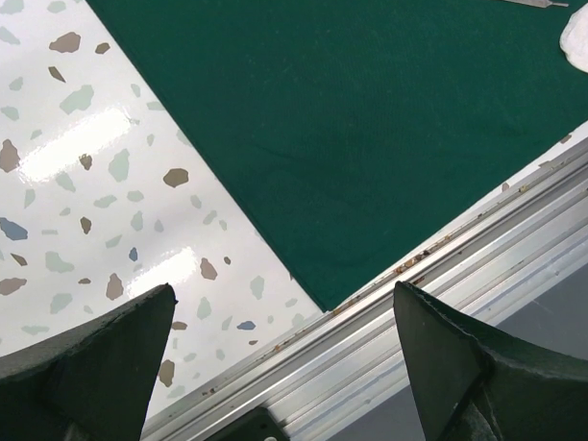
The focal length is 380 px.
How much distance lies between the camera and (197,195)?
0.300 meters

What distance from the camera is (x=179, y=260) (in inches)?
12.14

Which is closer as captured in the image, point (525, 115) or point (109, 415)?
point (109, 415)

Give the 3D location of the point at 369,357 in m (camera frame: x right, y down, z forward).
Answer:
(0.074, 0.136, 0.365)

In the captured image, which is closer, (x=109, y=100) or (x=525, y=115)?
(x=109, y=100)

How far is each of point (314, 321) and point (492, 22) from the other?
30.6cm

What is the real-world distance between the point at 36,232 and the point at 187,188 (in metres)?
0.115

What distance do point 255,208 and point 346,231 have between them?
8.3 cm

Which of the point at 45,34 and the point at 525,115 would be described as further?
the point at 525,115

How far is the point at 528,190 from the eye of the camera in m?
0.362

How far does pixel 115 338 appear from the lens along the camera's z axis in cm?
10.0

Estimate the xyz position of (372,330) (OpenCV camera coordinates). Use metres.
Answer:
(0.076, 0.106, 0.359)

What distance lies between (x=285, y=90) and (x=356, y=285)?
181 mm

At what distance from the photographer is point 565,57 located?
33.6 centimetres

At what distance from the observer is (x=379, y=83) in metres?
0.308

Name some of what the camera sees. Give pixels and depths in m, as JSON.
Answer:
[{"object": "aluminium rail", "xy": [453, 270], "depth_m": 0.363}]

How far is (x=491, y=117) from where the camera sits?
1.097ft

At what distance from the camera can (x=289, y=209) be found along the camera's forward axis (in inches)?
12.48
